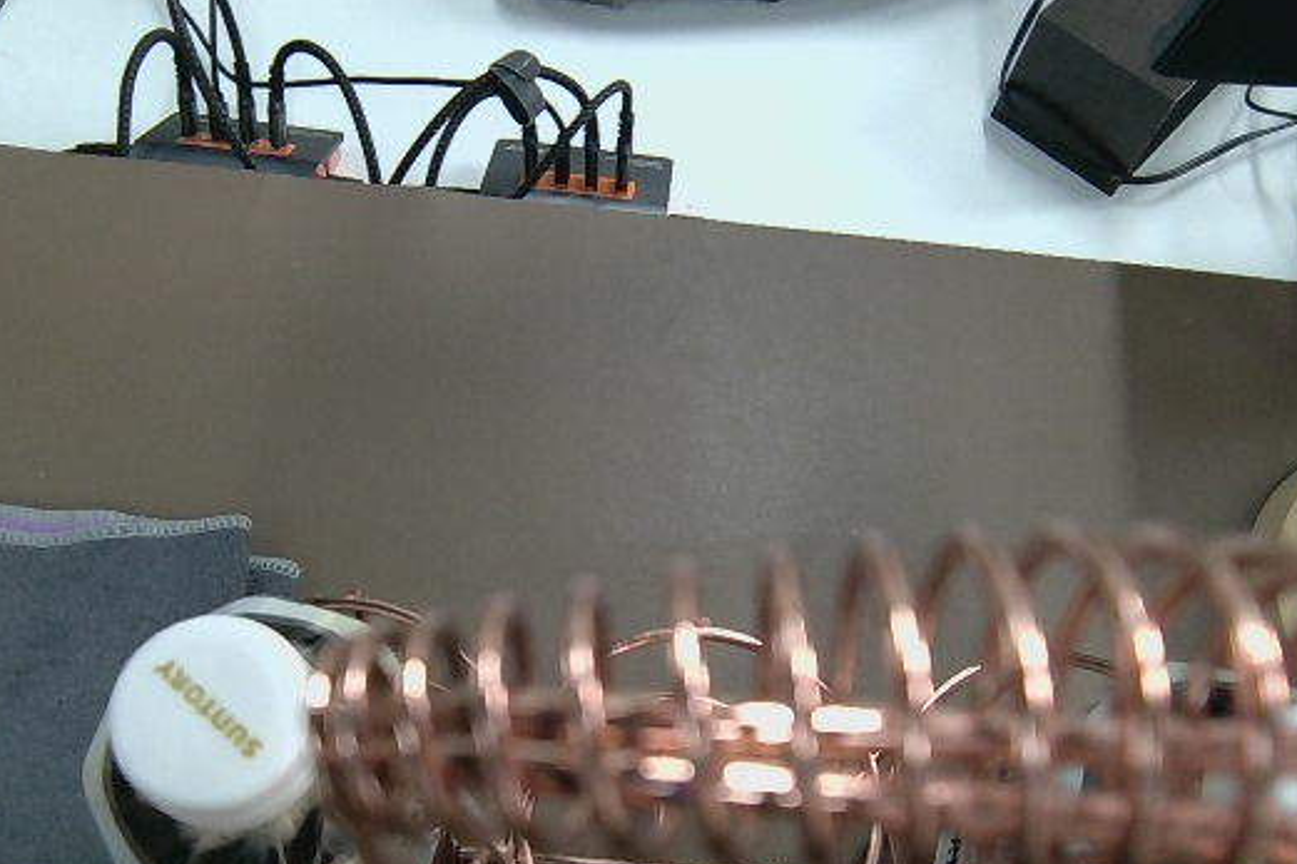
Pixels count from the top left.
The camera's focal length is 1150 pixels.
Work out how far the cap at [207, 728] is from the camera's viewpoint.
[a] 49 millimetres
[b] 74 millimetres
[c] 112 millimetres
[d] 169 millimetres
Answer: [d]
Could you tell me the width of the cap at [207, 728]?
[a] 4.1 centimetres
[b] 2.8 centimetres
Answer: [b]
